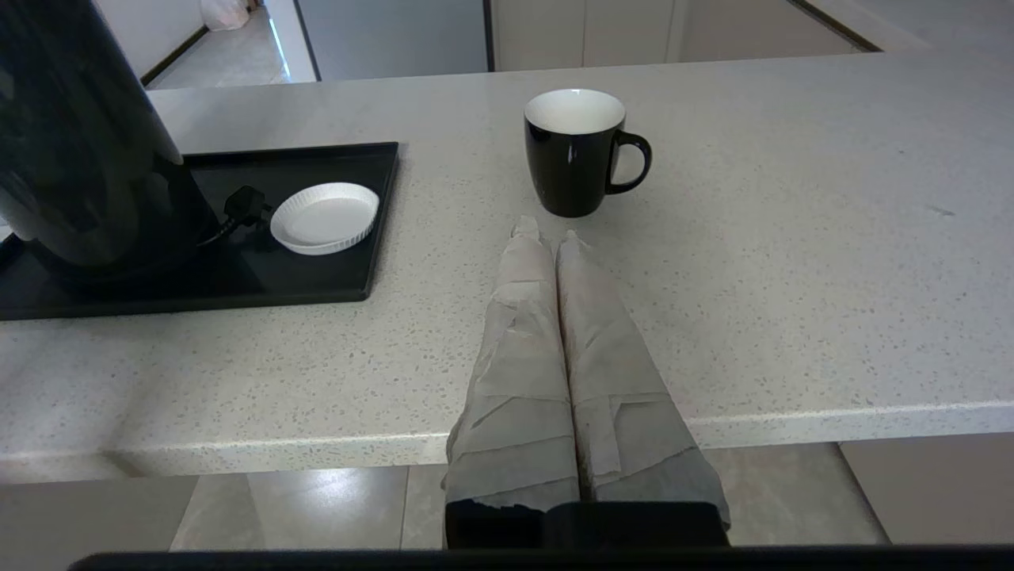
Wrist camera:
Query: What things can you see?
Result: A cup with a handle, a fluted white dish, a black tray, a plug and a large dark appliance.
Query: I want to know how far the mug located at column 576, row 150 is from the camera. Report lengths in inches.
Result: Maybe 16.8 inches.
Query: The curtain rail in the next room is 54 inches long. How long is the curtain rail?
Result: 54 inches.
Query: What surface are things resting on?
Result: A pale, speckled countertop.
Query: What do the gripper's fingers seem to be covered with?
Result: They seem to be wrapped in greyish tape.
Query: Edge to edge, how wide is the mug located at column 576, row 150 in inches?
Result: Somewhere near 3.7 inches.
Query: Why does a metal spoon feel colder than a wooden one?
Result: Metal conducts heat away from your hand faster than wood does.
